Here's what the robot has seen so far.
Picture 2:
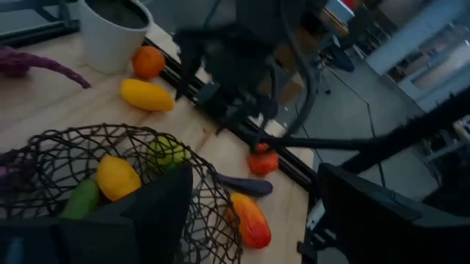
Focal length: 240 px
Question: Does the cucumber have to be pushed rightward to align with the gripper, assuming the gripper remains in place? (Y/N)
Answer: Y

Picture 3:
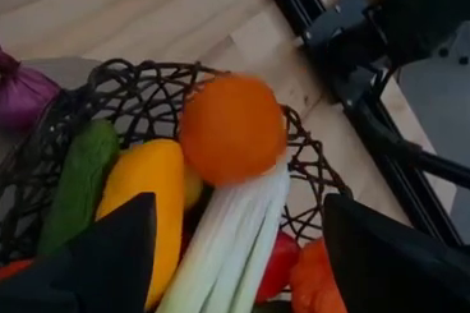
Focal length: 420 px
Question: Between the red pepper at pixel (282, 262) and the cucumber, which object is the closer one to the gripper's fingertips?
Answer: cucumber

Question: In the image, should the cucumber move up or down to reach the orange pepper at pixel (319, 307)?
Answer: down

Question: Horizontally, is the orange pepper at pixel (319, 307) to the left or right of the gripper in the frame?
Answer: right

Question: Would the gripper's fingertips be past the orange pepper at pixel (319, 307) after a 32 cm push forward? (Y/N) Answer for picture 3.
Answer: Y

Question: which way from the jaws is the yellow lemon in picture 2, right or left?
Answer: left

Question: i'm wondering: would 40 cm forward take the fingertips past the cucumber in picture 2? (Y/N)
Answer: Y

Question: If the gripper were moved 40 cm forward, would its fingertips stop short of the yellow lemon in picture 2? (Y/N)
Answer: N

